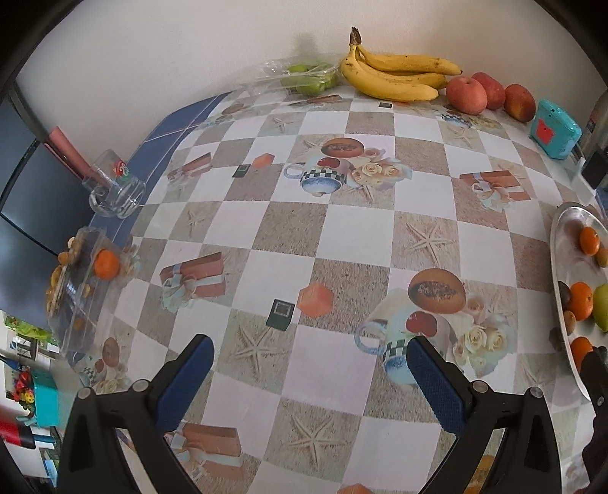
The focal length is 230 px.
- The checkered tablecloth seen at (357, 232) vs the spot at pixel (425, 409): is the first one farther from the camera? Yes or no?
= yes
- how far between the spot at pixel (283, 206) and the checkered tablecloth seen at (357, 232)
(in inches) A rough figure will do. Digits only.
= 3
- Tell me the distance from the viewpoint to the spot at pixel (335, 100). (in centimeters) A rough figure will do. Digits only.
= 32
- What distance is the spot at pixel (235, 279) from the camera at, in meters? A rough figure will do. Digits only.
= 0.22
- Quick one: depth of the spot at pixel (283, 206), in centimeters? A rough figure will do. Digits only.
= 24
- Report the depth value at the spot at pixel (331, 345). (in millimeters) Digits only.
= 176
